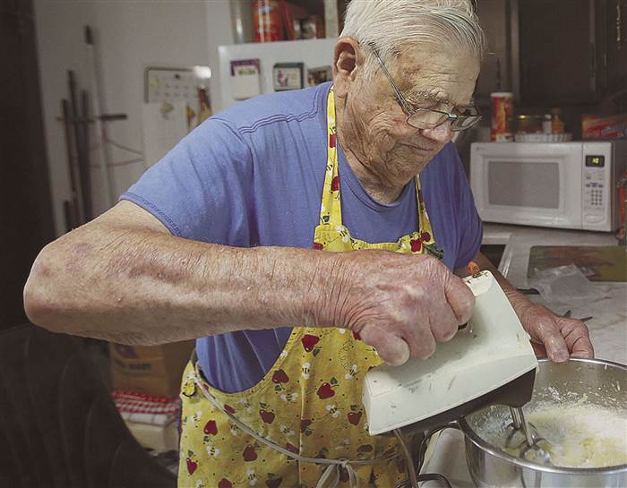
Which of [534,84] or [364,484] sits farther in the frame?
[534,84]

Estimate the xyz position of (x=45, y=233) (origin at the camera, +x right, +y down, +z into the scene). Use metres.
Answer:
(-1.40, -0.06, 3.24)

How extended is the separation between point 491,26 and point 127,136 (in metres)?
2.05

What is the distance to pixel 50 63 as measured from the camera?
3.50m

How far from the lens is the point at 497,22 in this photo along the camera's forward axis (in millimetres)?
2631

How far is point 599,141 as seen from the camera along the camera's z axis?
229 centimetres

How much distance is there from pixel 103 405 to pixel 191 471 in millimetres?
433

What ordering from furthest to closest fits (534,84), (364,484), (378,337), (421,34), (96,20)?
1. (96,20)
2. (534,84)
3. (364,484)
4. (421,34)
5. (378,337)

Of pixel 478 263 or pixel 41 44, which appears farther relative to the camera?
pixel 41 44

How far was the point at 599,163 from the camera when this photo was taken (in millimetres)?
2271

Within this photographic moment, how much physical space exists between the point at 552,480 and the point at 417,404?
16 cm

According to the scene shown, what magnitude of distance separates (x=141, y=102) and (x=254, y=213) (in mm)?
2722

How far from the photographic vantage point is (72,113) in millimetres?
3525

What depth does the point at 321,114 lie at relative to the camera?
1.05m

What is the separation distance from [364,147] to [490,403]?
46 centimetres

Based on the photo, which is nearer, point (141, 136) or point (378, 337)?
point (378, 337)

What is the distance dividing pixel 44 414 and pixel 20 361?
0.13 metres

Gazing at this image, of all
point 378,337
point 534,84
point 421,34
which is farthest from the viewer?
point 534,84

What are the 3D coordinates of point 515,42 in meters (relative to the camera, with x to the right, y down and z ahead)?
(0.86, -0.86, 2.65)

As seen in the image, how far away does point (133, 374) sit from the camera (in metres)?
2.84

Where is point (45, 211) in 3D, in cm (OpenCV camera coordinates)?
(-140, -17, 324)

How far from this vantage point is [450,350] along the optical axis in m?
0.72

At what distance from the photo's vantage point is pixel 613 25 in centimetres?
238
